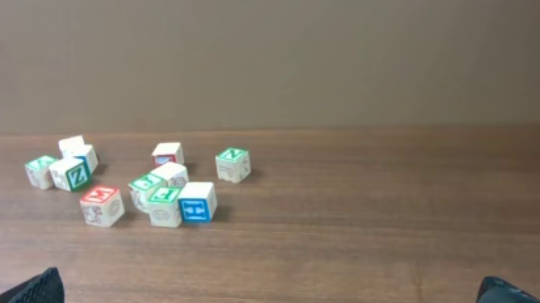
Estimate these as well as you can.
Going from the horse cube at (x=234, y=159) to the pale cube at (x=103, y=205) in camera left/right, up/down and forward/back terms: 0.13 m to the left, 0.04 m down and 0.06 m back.
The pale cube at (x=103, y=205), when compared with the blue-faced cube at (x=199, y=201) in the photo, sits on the left.
